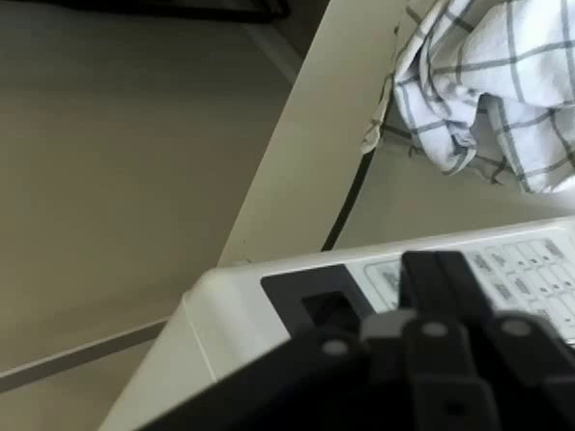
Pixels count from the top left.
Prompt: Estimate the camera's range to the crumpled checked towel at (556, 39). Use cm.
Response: 45.7

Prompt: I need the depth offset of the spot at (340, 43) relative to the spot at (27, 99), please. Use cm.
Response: -71.7

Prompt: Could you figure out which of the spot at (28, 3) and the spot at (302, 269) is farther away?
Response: spot at (28, 3)

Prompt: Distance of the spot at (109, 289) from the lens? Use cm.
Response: 112.2

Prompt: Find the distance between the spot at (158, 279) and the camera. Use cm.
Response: 117.6

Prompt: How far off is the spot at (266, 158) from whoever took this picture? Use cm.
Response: 79.3

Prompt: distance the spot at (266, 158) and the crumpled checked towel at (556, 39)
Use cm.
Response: 39.3

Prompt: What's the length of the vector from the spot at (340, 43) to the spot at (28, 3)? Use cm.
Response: 121.5

